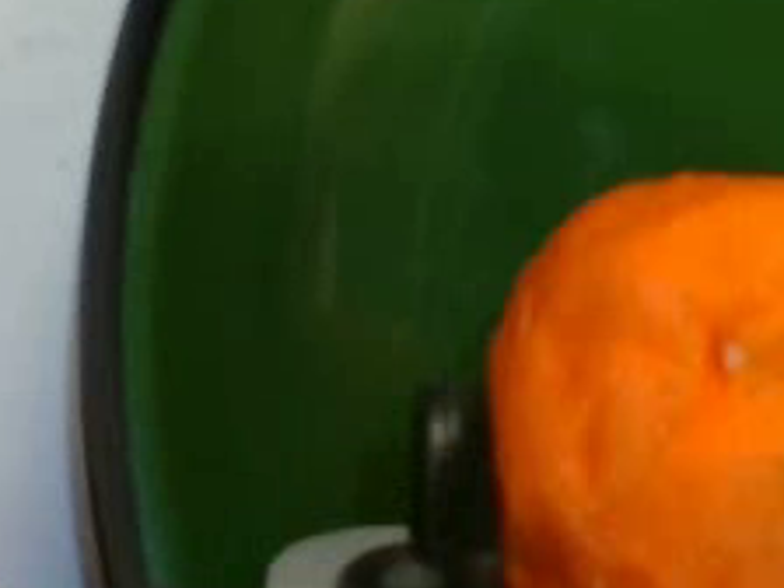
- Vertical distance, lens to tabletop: 0.231 m
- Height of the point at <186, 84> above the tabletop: 0.023 m
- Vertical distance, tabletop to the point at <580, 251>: 0.037 m
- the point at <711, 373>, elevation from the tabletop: 0.048 m
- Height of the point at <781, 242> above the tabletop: 0.044 m
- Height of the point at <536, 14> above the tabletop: 0.000 m
